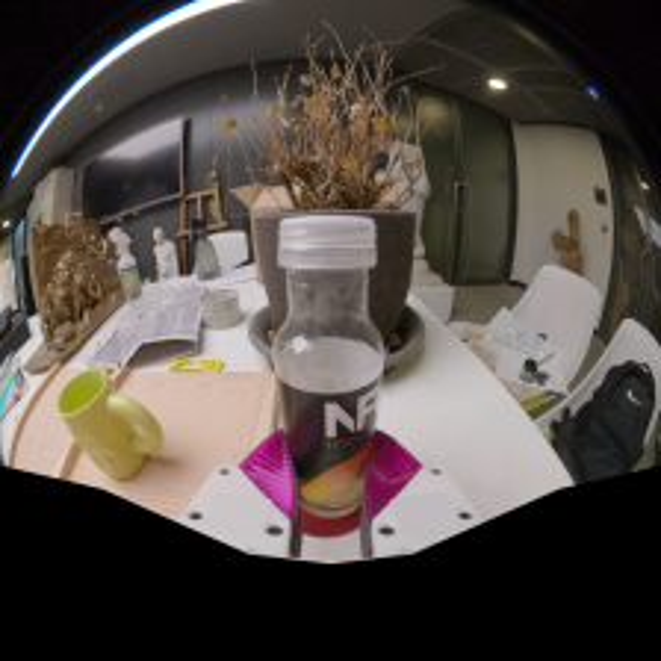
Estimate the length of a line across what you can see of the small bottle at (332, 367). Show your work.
Actual span ~ 4.1 cm
Edge pixels: (275, 367), (382, 367)
Span in pixels = 382 - 275 = 107 px
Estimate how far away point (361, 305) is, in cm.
9.5
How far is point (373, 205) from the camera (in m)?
0.307
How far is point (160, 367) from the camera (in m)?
0.350
